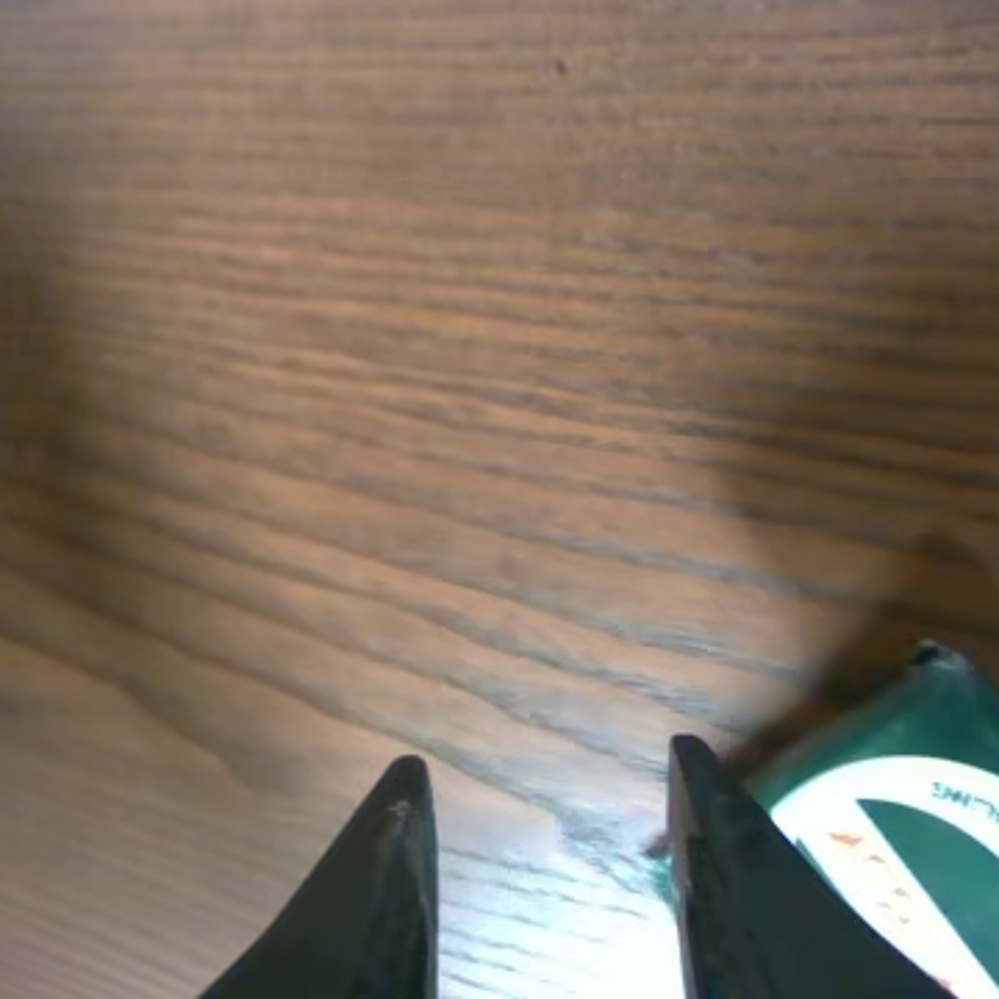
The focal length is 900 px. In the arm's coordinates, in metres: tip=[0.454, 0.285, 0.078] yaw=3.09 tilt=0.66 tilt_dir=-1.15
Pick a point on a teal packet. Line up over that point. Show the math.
Teal packet: pixel (933, 814)
Spot straight below the gripper: (663, 740)
Offset right in the image ~ 0.045 m
Offset up in the image ~ -0.006 m
Image right, in the arm's axes = (cos(yaw), sin(yaw)) = (cos(3.09), sin(3.09)) = (-0.999, 0.052)
Image up, in the arm's axes = (-sin(yaw), cos(yaw)) = (-0.052, -0.999)
Move = offset right * image right + offset up * image up = 0.045 * (-0.999, 0.052) + (-0.006) * (-0.052, -0.999) = (-0.045, 0.008) m
Target = tip + move = (0.454, 0.285) + (-0.045, 0.008) = (0.409, 0.293) m
Distance to move = sqrt((-0.045)**2 + 0.008**2) = 0.046 m
Lined up already (within 0.02 m)? 0.046 >= 0.02, so no
